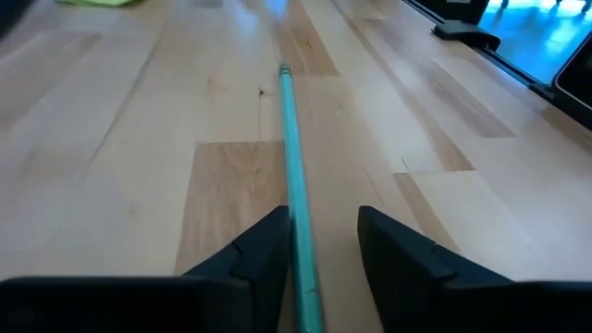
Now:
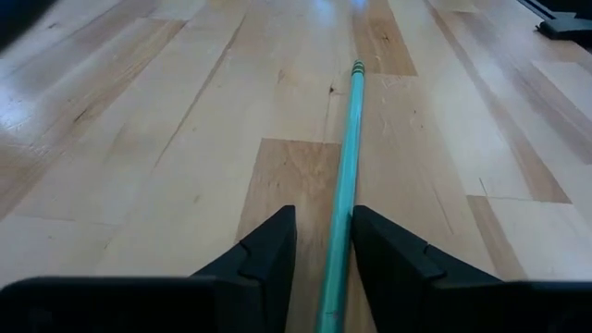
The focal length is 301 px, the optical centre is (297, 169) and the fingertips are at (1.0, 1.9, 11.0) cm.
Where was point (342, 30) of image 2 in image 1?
[266, 38]
